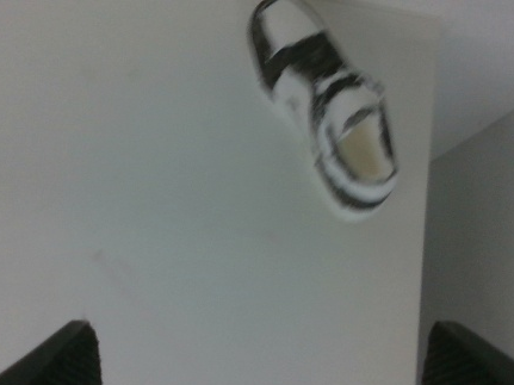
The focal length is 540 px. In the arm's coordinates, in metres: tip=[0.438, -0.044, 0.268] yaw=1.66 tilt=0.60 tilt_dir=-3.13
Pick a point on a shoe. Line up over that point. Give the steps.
Shoe: pixel (323, 106)
Going straight down, the gripper lands at: (224, 352)
Offset right in the picture: about 0.060 m
Offset up in the picture: about 0.152 m
Picture right, in the arm's axes = (cos(yaw), sin(yaw)) = (cos(1.66), sin(1.66)) = (-0.089, 0.996)
Picture up, in the arm's axes = (-sin(yaw), cos(yaw)) = (-0.996, -0.089)
Move = offset right * picture right + offset up * picture up = 0.060 * (-0.089, 0.996) + 0.152 * (-0.996, -0.089) = (-0.157, 0.046) m
Target = tip + move = (0.438, -0.044) + (-0.157, 0.046) = (0.281, 0.002) m
Distance to move = sqrt((-0.157)^2 + 0.046^2) = 0.164 m
Lined up before the move (within 0.02 m)? 0.164 >= 0.02, so no
